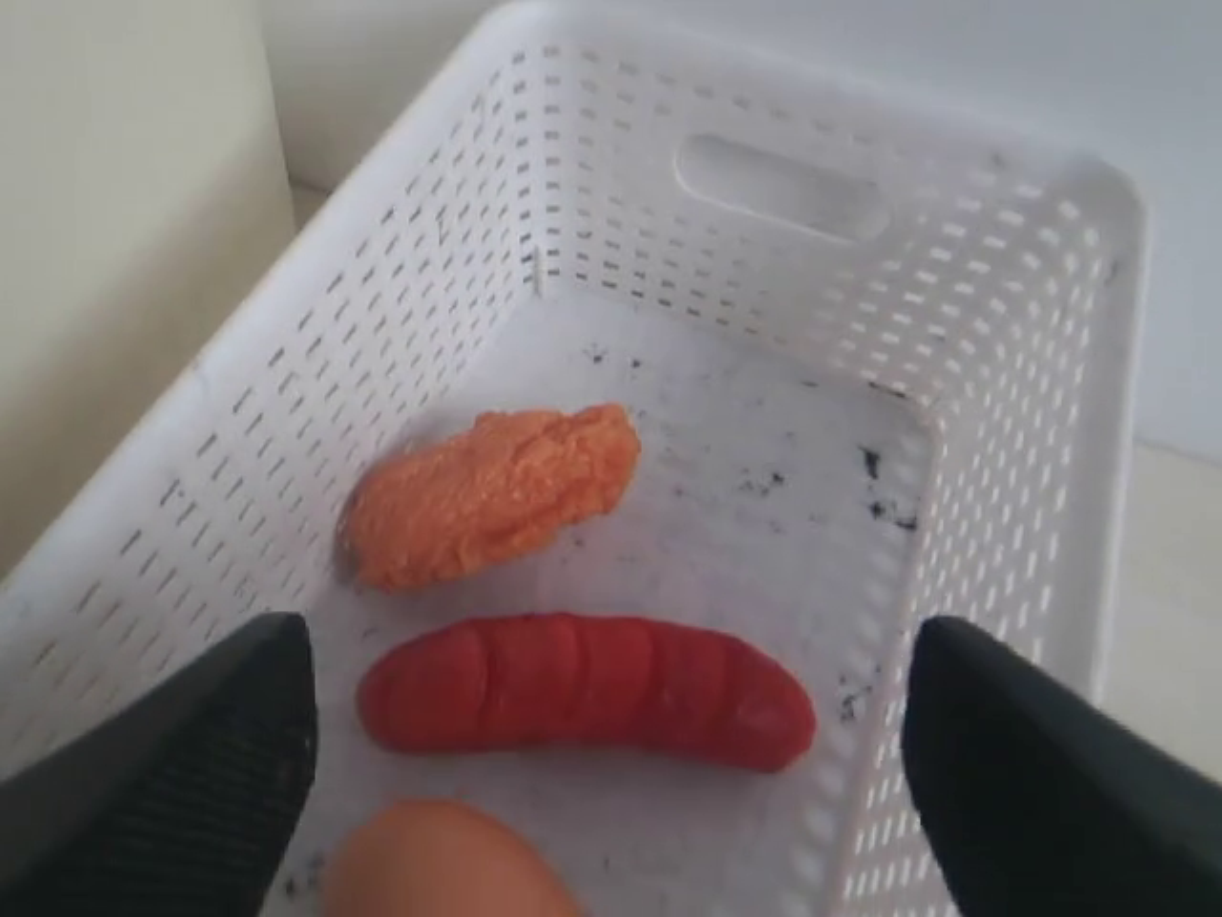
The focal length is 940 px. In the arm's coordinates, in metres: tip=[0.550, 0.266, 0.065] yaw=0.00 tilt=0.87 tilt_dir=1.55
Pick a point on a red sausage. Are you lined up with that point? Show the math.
Red sausage: pixel (583, 690)
Spot straight below the gripper: (592, 793)
Error right in the picture ≈ -0.003 m
Error up in the picture ≈ 0.015 m
Picture right, in the arm's axes = (cos(yaw), sin(yaw)) = (cos(0.00), sin(0.00)) = (1.000, 0.000)
Picture up, in the arm's axes = (-sin(yaw), cos(yaw)) = (0.000, 1.000)
Move = error right × picture right + error up × picture up = -0.003 × (1.000, 0.000) + 0.015 × (0.000, 1.000) = (-0.003, 0.015) m
Target = tip + move = (0.550, 0.266) + (-0.003, 0.015) = (0.547, 0.281) m
Distance to move = √((-0.003)² + 0.015²) = 0.015 m
Lined up (within 0.02 m)? 0.015 < 0.02, so yes
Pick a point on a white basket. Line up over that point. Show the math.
White basket: pixel (993, 383)
Spot straight below the gripper: (592, 793)
Error right in the picture ≈ 0.095 m
Error up in the picture ≈ 0.091 m
Picture right, in the arm's axes = (cos(yaw), sin(yaw)) = (cos(0.00), sin(0.00)) = (1.000, 0.000)
Picture up, in the arm's axes = (-sin(yaw), cos(yaw)) = (0.000, 1.000)
Move = error right × picture right + error up × picture up = 0.095 × (1.000, 0.000) + 0.091 × (0.000, 1.000) = (0.095, 0.091) m
Target = tip + move = (0.550, 0.266) + (0.095, 0.091) = (0.645, 0.357) m
Distance to move = √(0.095² + 0.091²) = 0.132 m
Already lined up (within 0.02 m)? 0.132 ≥ 0.02, so no
